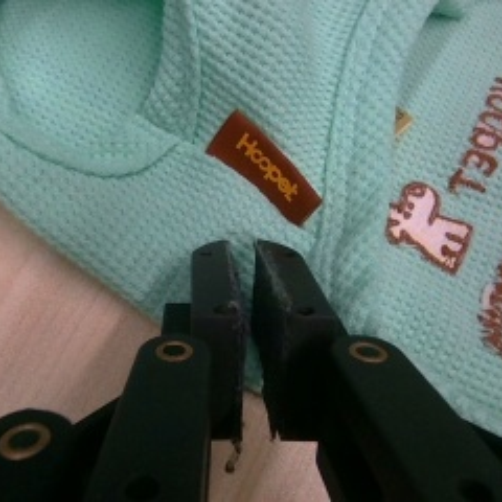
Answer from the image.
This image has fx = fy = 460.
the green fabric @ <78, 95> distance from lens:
11.0 centimeters.
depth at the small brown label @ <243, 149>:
10.2 centimeters.
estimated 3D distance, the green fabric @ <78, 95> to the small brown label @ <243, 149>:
4.3 centimeters.
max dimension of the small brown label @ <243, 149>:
2.8 centimeters.
